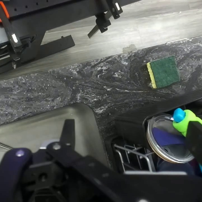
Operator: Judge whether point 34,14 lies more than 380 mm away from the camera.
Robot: yep
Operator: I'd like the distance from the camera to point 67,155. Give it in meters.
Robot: approximately 0.106 m
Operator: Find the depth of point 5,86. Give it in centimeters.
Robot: approximately 40.6 cm
